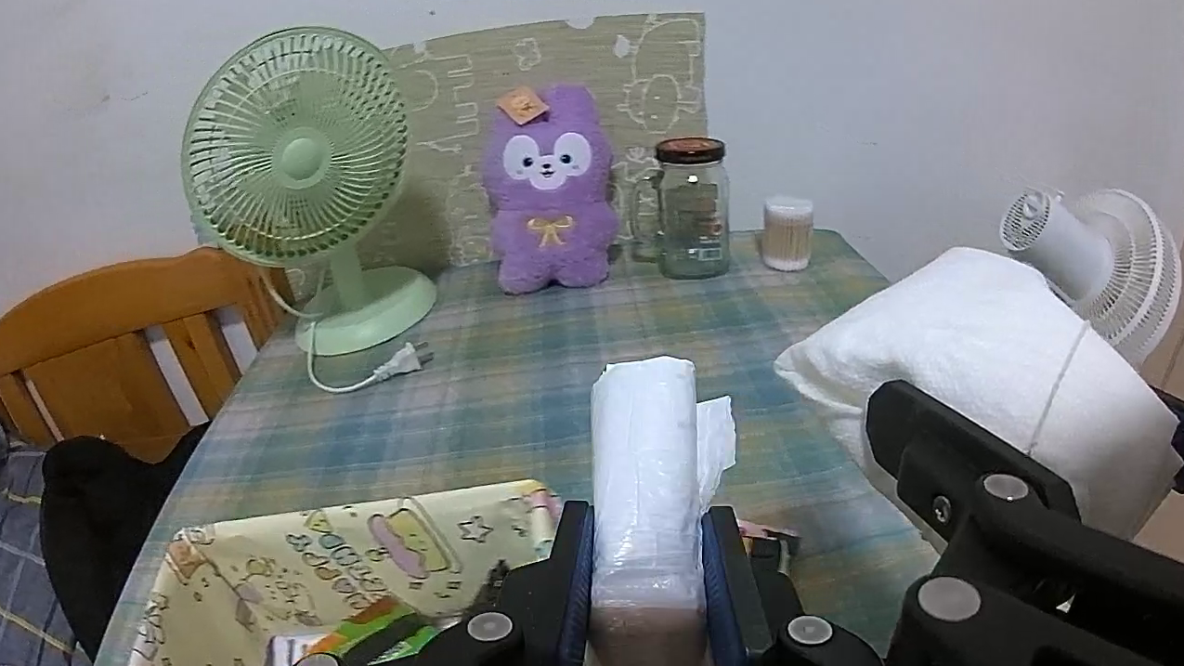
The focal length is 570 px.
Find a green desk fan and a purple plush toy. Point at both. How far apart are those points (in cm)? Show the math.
Green desk fan: at (301, 186), depth ≈ 39.5 cm
Purple plush toy: at (550, 196), depth ≈ 55.6 cm
Gap in the image plane ≈ 19.1 cm
Depth gap = 55.6 − 39.5 = 16.1 cm
Straight-line distance = √(gap in the image plane² + depth gap²) = √(19.1² + 16.1²) = 25.0 cm
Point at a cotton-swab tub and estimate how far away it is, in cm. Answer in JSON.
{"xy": [787, 236], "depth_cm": 59.4}
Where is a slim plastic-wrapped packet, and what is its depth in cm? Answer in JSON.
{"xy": [644, 465], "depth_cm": 12.2}
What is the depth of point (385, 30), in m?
0.506
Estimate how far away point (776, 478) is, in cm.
36.0
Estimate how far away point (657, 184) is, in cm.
56.4
